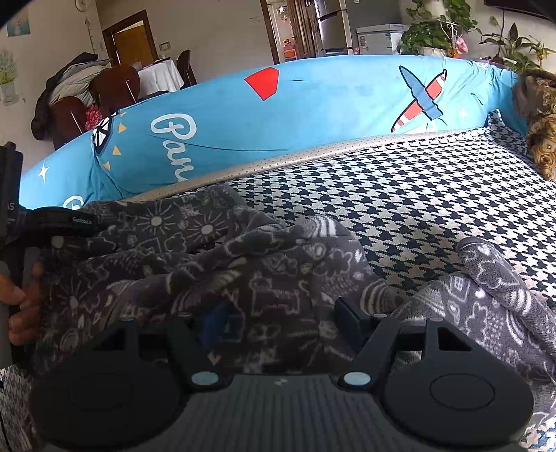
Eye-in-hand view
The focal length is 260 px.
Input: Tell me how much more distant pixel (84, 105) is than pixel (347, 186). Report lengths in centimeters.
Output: 81.1
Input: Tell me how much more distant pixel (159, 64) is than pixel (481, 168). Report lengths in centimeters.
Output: 107.4
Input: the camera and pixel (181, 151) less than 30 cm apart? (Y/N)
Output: N
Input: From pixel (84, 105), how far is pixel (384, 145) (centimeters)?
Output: 178.5
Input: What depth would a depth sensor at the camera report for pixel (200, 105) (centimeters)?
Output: 38.4
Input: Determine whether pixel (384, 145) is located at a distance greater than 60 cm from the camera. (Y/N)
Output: N
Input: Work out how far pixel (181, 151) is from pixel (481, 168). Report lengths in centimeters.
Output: 50.5
